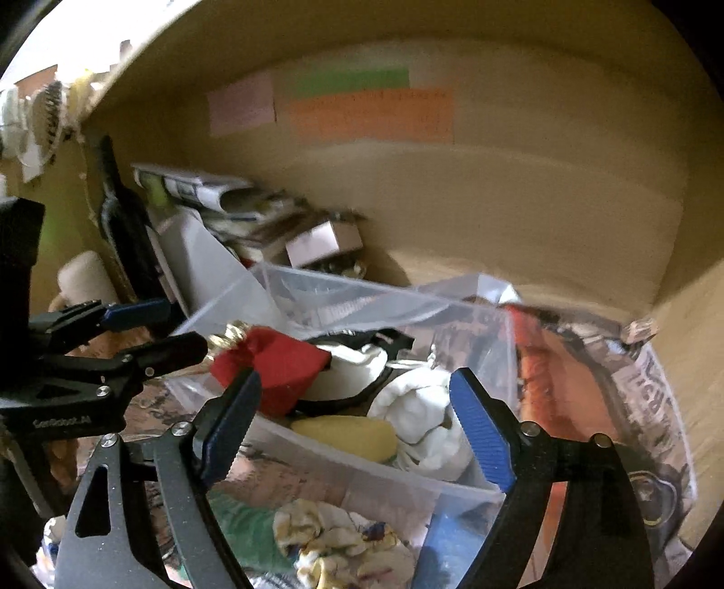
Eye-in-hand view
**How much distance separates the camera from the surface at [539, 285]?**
I'd estimate 0.297 metres.

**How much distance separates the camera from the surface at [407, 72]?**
I'd estimate 0.227 metres.

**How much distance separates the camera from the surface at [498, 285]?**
I'd estimate 0.315 metres.

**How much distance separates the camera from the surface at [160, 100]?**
I'd estimate 0.302 metres.

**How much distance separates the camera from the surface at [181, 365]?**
I'd estimate 0.126 metres.

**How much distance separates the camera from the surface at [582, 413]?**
I'd estimate 0.188 metres.

